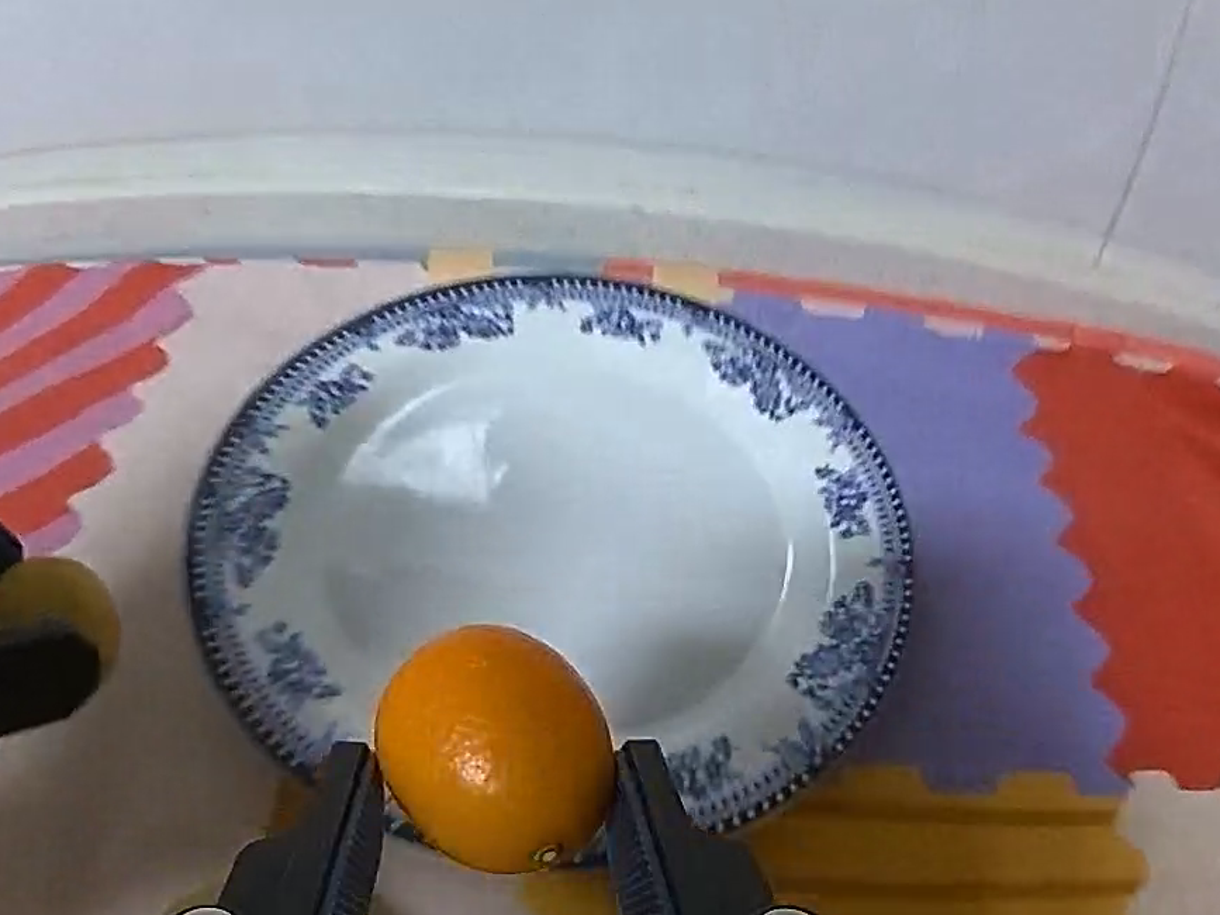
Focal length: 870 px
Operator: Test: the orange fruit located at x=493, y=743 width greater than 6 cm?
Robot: nope
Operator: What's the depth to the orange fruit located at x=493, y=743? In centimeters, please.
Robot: 10.8 cm
